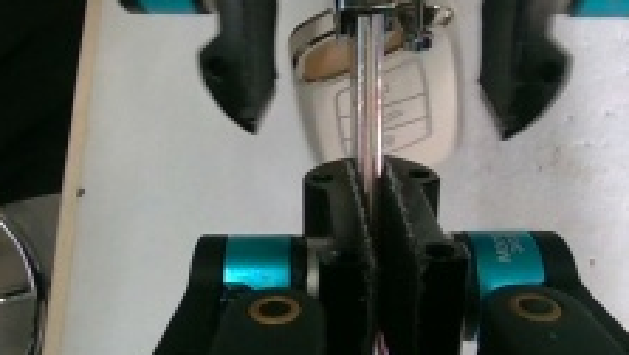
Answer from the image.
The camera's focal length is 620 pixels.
(1) what is distance between the spot at (303, 249) and the spot at (167, 178)
(Unit: cm) No need to be exact. Answer in JSON.
Solution: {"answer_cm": 15}
(2) How far is the key located at (362, 116) from me, looking through this camera in cm? No need to be exact. Answer in JSON.
Solution: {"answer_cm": 9}
(3) The spot at (150, 266) — depth in cm? No need to be exact. Answer in JSON.
Solution: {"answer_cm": 21}
(4) What's the distance to the spot at (303, 249) from the camera position in cm? No need to be exact. Answer in JSON.
Solution: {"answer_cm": 8}
(5) Which is farther from the spot the photo was taken from, the spot at (263, 83) or the spot at (167, 178)? Answer in JSON.
Solution: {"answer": "spot at (167, 178)"}
(6) Camera distance of the spot at (241, 204) in cm? No need to be exact. Answer in JSON.
Solution: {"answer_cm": 22}
(7) What's the distance to the spot at (224, 246) from the camera position in cm? No need to be exact. Answer in JSON.
Solution: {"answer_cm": 8}
(8) How far off is the spot at (150, 80) from whoever took this picture in cm? No need to be exact. Answer in JSON.
Solution: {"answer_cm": 23}
